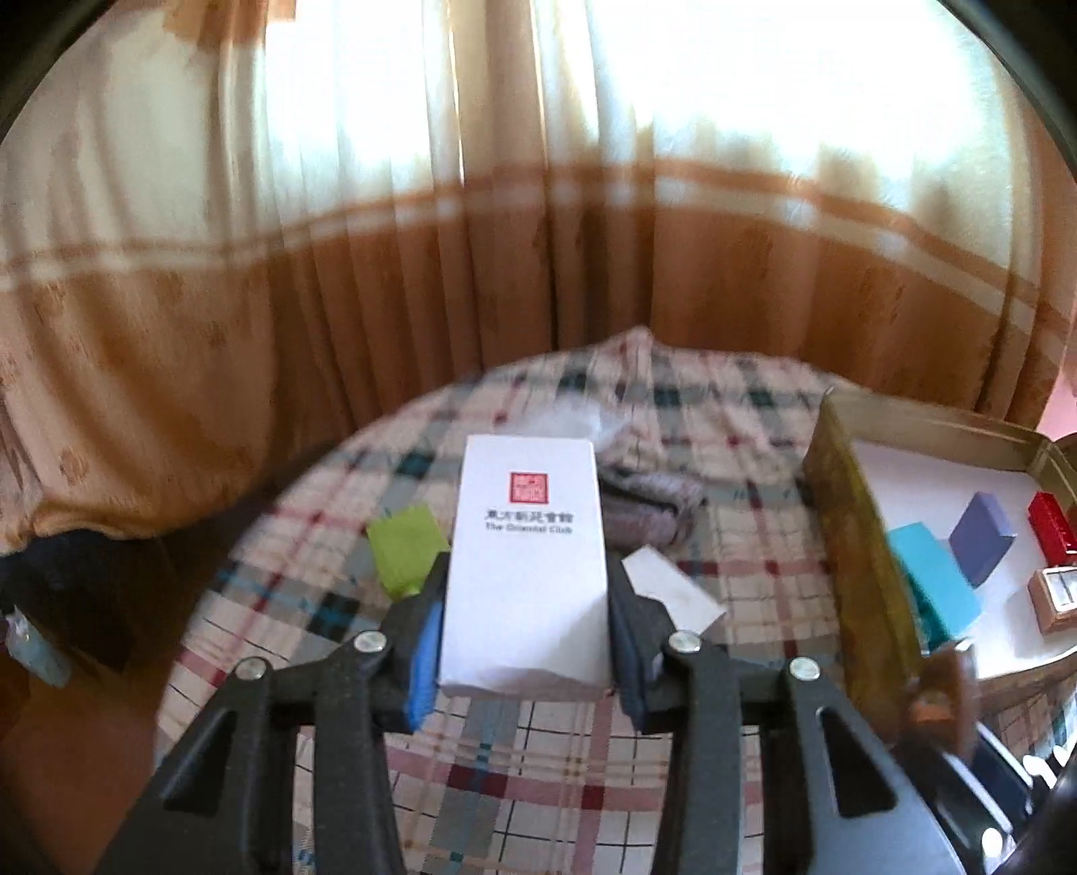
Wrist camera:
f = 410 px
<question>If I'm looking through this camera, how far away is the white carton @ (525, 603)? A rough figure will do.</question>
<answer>9 cm</answer>
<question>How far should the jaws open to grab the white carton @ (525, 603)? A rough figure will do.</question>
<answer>4 cm</answer>
